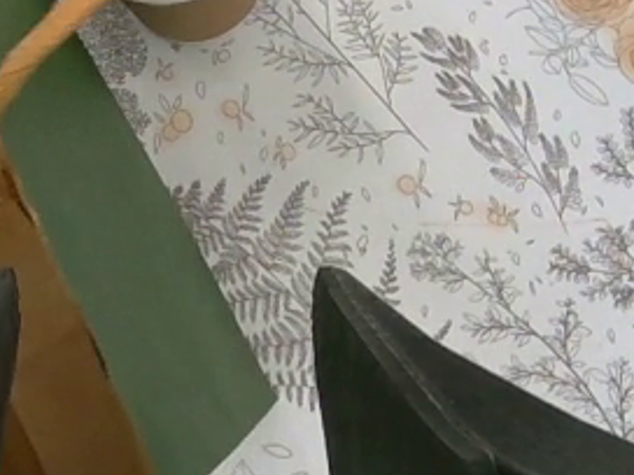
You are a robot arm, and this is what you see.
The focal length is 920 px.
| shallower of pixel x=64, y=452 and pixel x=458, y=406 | pixel x=458, y=406 |
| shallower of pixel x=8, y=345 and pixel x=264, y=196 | pixel x=8, y=345 |
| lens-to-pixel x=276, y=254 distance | 42.3 cm |
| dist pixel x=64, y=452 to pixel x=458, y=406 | 33.3 cm |
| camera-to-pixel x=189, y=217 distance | 42.4 cm |
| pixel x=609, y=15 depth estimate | 43.7 cm |
